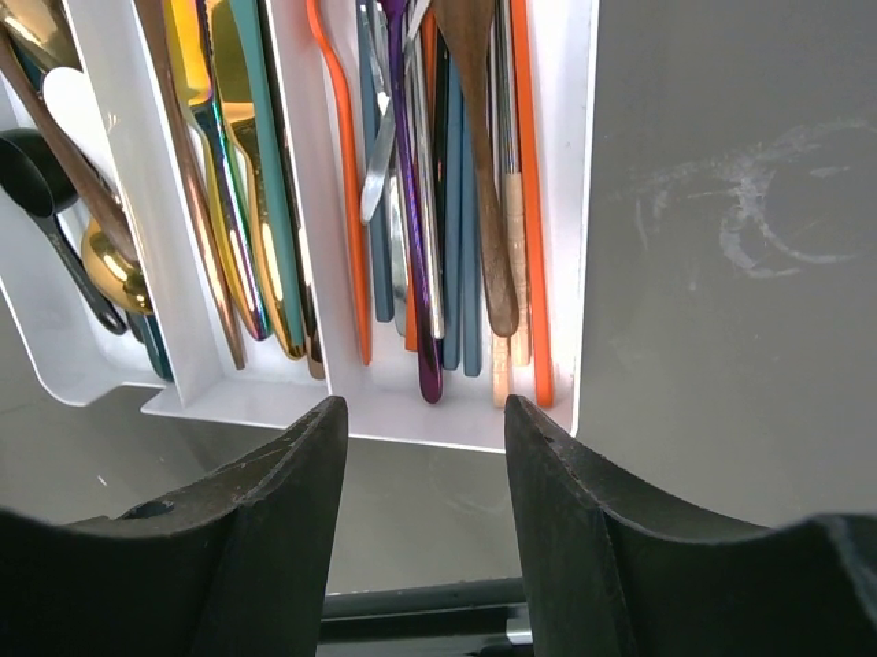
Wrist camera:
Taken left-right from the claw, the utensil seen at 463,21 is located 1.3 cm right.
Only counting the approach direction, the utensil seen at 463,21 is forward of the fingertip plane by 11.3 cm.
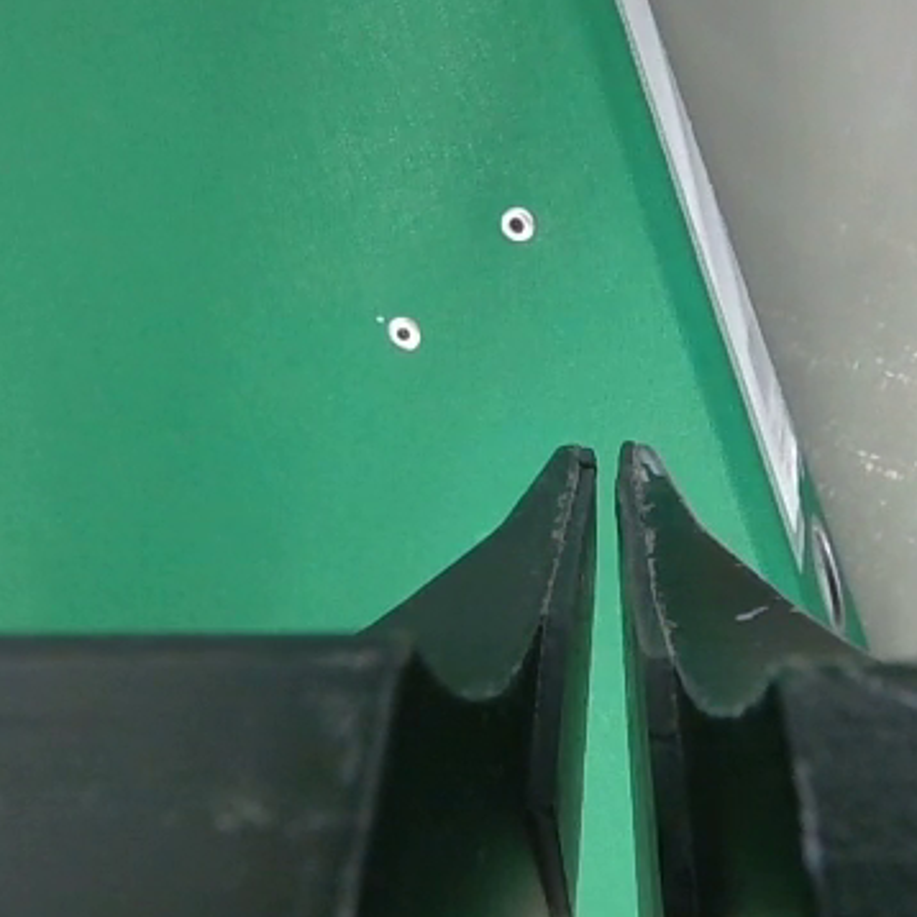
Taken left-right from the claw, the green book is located 7.5 cm left.
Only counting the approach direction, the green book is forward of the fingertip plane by 6.7 cm.
